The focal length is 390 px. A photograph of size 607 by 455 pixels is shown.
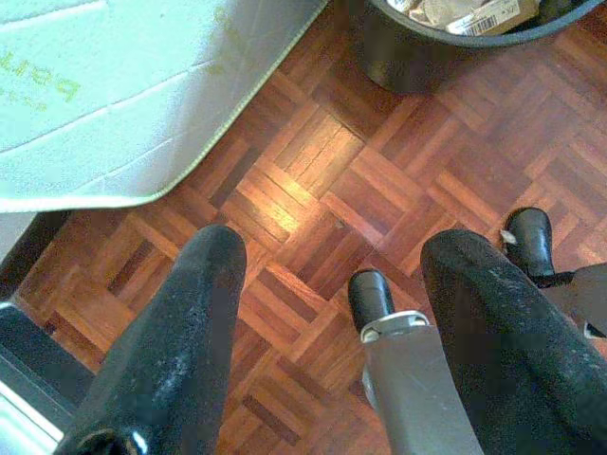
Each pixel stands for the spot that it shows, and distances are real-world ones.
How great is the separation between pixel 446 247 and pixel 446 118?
590 millimetres

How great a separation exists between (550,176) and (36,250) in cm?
84.6

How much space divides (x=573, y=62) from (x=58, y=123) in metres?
0.71

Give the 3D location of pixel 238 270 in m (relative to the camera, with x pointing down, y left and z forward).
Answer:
(0.011, 0.017, 0.096)

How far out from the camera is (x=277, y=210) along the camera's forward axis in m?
0.65

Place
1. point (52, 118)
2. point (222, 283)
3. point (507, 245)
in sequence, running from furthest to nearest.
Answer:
1. point (507, 245)
2. point (52, 118)
3. point (222, 283)

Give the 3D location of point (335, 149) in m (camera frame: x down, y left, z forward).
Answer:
(-0.127, -0.050, 0.640)

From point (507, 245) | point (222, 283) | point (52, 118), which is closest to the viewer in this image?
point (222, 283)

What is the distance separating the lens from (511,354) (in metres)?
0.06

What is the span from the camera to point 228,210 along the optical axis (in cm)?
65.7

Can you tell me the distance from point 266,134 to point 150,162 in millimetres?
234

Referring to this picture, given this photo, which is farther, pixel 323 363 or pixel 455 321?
pixel 323 363

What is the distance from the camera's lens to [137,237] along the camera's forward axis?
2.165 ft

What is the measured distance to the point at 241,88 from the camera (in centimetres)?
53.8

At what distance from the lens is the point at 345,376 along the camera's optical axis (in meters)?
0.64

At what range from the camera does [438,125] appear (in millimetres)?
621

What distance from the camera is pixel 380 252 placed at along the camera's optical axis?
637 mm

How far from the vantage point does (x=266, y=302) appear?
2.157 ft

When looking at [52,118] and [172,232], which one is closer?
[52,118]

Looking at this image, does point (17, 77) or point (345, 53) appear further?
point (345, 53)

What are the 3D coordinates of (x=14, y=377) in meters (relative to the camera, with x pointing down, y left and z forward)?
(0.238, 0.452, 0.591)

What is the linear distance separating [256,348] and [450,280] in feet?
2.03

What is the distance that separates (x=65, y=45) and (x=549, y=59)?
26.29 inches
